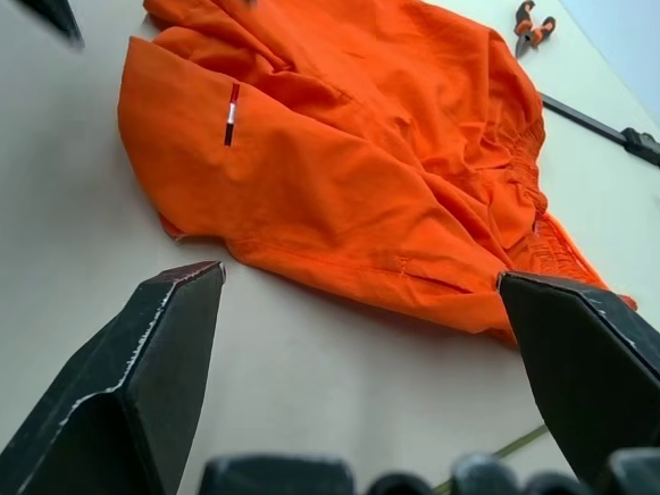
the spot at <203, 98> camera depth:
21 centimeters.
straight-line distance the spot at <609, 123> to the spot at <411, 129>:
37 centimeters.
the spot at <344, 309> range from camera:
25 centimeters.
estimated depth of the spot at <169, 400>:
7 centimeters.
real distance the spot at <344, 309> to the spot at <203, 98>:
13 centimeters.
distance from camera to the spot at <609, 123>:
55 centimeters.
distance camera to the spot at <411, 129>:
33 centimeters.
